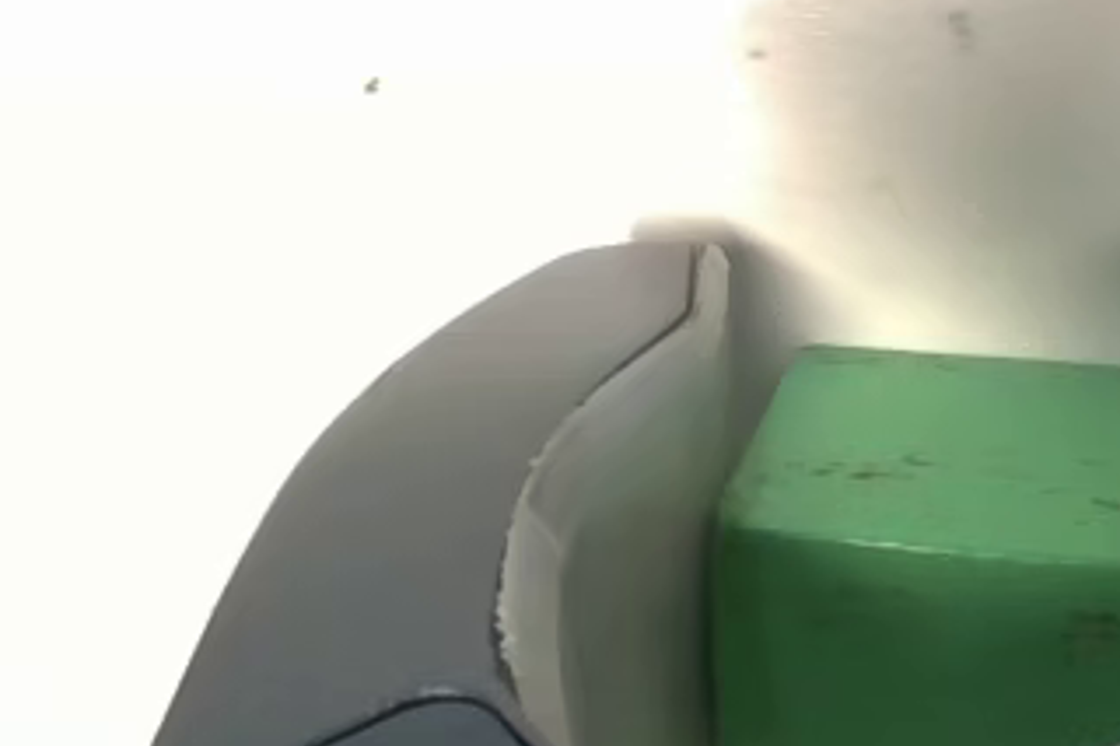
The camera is 13.9 centimetres above the work surface.
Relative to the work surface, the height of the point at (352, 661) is 8.1 centimetres.
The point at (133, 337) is 0.0 centimetres above the work surface.
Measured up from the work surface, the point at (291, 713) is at 8.5 centimetres.
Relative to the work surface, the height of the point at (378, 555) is 7.3 centimetres.
